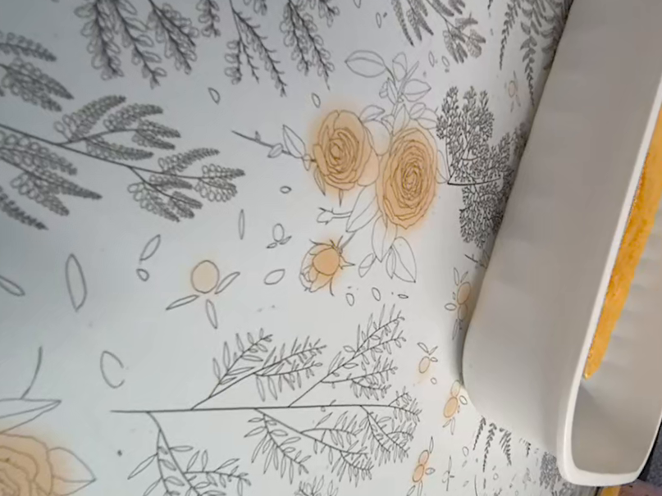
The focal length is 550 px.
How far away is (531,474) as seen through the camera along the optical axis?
402mm

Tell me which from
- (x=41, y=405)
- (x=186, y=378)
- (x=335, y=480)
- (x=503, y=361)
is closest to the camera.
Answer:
(x=41, y=405)

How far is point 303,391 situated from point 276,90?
10.1cm

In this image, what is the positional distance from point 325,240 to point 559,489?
395 millimetres

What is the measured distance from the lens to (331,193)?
0.204 metres

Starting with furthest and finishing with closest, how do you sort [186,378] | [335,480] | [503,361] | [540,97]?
[540,97] > [503,361] > [335,480] > [186,378]

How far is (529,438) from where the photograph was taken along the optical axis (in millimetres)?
251

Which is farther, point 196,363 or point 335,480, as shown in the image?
point 335,480

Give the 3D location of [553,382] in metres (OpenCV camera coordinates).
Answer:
(0.099, 0.056, 0.228)

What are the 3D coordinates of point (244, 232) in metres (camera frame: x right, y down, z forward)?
(-0.025, -0.004, 0.181)

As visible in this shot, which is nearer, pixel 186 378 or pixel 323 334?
pixel 186 378

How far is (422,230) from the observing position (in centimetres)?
24.6

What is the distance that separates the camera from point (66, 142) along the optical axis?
0.143 metres

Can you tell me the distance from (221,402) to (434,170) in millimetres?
128

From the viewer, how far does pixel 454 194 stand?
0.260 metres

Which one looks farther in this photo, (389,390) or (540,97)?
(540,97)

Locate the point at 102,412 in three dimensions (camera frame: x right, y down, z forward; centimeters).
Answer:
(-5.9, 4.2, 15.9)

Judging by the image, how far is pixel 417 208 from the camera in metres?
0.240

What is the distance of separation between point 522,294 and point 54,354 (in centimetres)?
19.3

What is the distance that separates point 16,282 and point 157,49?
0.204 feet

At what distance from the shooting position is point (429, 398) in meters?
0.274

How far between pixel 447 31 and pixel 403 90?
3.7cm

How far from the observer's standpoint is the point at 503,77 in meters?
0.273
